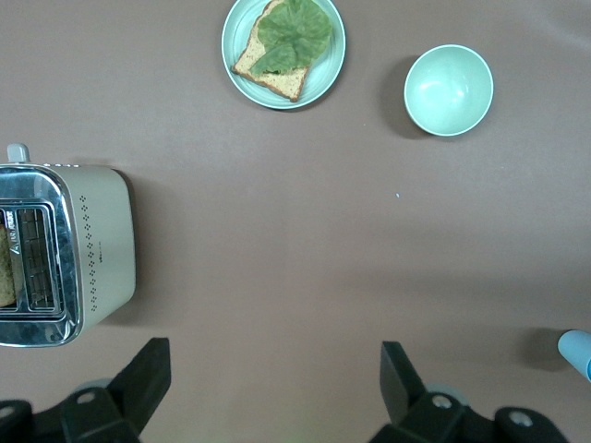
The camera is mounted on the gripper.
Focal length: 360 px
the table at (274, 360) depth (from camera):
671 millimetres
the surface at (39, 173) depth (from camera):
462 millimetres
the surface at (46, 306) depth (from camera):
495 millimetres
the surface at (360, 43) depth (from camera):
589 millimetres
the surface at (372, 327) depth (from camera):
656 millimetres
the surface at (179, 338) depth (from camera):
670 millimetres
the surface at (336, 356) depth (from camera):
666 millimetres
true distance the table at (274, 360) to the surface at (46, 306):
380 millimetres
